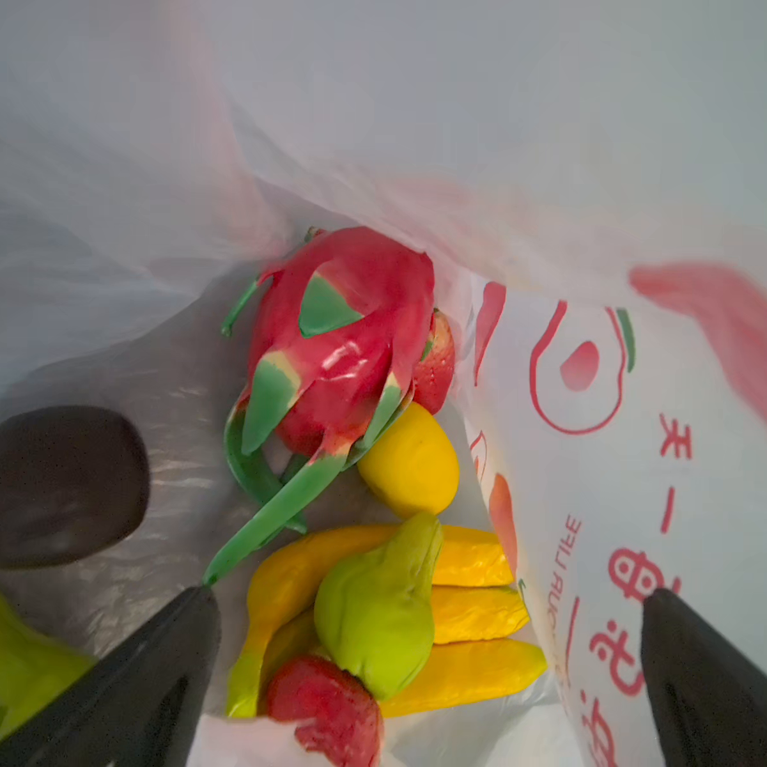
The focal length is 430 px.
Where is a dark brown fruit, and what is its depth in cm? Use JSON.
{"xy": [62, 488], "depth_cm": 16.2}
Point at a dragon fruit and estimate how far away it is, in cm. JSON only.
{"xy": [340, 346], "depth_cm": 20.1}
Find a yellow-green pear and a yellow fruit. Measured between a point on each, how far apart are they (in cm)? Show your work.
Yellow-green pear: at (379, 617), depth ~ 19.9 cm
Yellow fruit: at (410, 462), depth ~ 27.6 cm
Offset in the image plane ~ 5.4 cm
Depth offset = 27.6 - 19.9 = 7.7 cm
Straight-line distance = sqrt(offset in the image plane**2 + depth offset**2) = sqrt(5.4**2 + 7.7**2) = 9.4 cm
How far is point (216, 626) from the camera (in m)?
0.10
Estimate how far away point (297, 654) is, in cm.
21.2
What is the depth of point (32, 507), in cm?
15.9
